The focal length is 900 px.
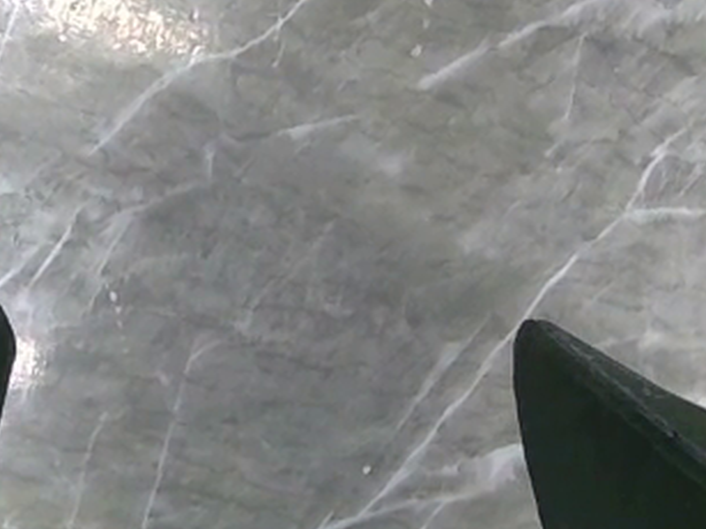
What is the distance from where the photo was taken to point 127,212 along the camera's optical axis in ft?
0.882

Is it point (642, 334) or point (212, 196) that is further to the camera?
point (642, 334)

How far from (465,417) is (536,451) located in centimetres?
17.2

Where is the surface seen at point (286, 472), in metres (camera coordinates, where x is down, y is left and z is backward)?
(0.068, 0.022, -0.296)

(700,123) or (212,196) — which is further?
(700,123)

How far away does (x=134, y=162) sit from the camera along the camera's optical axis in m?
0.266

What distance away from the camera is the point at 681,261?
314mm

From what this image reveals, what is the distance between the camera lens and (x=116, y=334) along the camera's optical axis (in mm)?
275

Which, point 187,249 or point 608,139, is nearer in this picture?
point 187,249

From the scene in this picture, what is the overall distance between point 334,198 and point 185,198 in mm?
47

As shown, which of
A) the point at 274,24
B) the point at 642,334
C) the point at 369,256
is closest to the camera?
the point at 274,24

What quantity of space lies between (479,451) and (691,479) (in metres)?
0.229

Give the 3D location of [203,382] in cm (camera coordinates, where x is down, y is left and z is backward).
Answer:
(3.7, 4.7, -28.4)

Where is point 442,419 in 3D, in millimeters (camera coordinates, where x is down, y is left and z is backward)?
(51, -29, -305)

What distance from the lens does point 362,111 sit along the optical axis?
0.279 m

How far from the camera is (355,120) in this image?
0.917 feet

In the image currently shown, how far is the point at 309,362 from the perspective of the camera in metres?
0.291

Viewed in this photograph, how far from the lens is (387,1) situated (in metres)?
0.275

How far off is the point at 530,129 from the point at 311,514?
0.474 ft

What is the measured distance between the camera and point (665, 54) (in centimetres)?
29.9

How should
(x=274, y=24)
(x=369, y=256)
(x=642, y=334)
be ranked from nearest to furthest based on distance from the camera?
(x=274, y=24) < (x=369, y=256) < (x=642, y=334)

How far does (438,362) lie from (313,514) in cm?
6.5
